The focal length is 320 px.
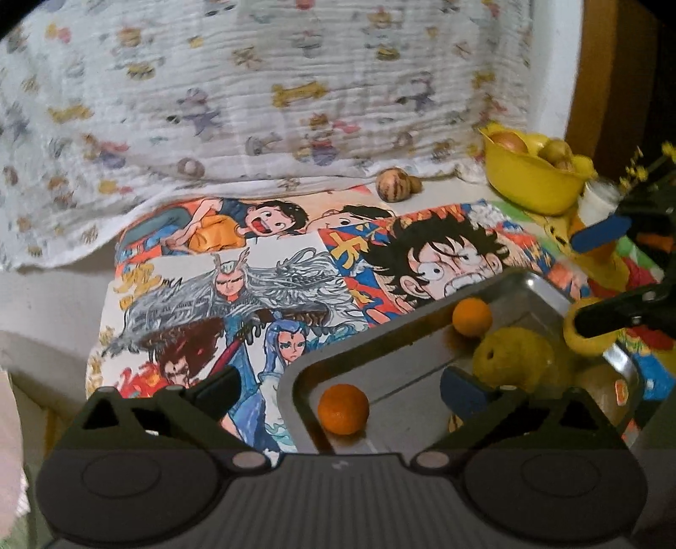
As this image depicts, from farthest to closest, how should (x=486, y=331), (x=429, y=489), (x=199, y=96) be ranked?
(x=199, y=96)
(x=486, y=331)
(x=429, y=489)

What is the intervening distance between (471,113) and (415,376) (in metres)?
0.44

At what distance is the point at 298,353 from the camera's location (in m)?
0.24

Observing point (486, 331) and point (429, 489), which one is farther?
point (486, 331)

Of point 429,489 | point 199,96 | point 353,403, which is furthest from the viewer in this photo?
point 199,96

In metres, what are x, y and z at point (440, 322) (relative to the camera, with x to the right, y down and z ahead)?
(0.087, 0.026, 0.265)

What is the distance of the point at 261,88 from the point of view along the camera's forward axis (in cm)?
30.9

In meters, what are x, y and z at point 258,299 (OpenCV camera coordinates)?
(-0.077, 0.006, 0.285)

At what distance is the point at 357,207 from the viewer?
41.4cm

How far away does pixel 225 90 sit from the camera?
0.30 m

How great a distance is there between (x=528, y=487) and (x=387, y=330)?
0.675 feet

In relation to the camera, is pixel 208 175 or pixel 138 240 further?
pixel 208 175

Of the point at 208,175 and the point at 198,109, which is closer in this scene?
the point at 198,109

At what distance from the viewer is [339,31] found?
0.949ft

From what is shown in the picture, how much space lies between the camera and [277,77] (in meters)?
0.31

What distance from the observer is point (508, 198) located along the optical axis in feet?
1.51

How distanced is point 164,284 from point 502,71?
23.89 inches

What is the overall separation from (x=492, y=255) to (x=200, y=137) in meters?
0.39

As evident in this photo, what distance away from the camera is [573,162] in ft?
1.34

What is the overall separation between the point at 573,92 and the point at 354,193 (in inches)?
19.51

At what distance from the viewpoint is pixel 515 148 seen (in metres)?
0.39

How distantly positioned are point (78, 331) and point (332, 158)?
1.983 feet

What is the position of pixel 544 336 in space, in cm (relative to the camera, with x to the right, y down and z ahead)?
(19.6, 4.2, 25.5)
